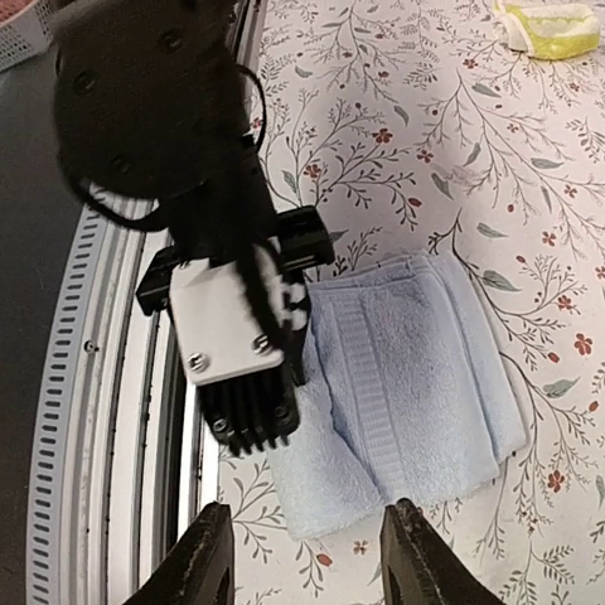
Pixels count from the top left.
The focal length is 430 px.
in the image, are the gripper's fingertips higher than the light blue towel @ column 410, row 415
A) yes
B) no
B
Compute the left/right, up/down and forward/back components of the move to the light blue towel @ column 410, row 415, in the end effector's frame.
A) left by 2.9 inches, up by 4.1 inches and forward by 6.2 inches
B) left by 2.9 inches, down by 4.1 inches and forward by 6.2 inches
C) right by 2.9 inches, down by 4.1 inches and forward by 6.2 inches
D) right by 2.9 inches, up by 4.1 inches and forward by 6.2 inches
C
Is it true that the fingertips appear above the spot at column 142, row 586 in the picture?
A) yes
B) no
A
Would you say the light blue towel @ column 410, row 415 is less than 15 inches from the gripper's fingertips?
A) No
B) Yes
B
